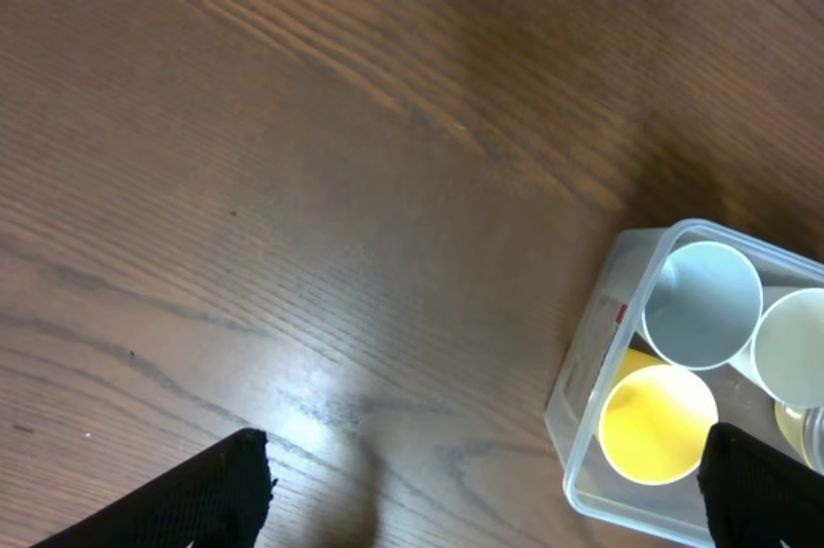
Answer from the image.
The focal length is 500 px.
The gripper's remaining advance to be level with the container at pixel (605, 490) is 0.159m.
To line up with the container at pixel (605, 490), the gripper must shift right.
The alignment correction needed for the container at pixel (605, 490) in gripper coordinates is 0.085m right and 0.196m down.
